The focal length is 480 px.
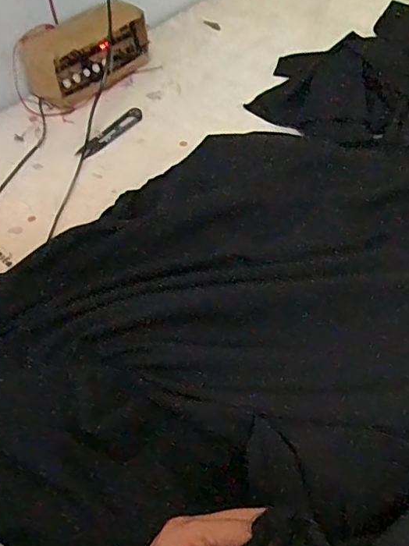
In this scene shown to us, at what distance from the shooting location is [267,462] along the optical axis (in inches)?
12.66

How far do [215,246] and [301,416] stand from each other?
6.49 inches

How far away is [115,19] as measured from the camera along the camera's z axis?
0.698 metres

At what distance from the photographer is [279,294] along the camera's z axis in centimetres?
40.1

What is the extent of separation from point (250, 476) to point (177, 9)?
841mm

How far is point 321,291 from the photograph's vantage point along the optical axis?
0.402m

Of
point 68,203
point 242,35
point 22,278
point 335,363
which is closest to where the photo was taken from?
point 335,363

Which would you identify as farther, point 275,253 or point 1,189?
point 1,189

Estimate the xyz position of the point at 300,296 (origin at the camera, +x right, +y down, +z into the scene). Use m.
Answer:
(0.080, 0.020, 0.400)

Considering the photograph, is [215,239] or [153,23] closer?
[215,239]

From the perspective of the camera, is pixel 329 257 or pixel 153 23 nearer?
pixel 329 257

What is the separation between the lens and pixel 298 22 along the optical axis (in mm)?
863

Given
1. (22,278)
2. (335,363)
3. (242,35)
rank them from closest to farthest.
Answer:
(335,363) → (22,278) → (242,35)

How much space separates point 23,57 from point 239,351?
0.548 meters

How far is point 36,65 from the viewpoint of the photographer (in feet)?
2.278

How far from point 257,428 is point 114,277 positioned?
0.584 ft

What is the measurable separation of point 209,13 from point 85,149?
0.427 metres

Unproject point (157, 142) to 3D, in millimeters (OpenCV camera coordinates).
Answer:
(-62, -174, 653)

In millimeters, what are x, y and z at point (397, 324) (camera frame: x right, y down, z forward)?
(156, 41, 381)

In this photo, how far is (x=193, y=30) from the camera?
2.768ft

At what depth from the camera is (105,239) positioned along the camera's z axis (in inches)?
17.41

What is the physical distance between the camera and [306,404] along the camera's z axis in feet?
1.148
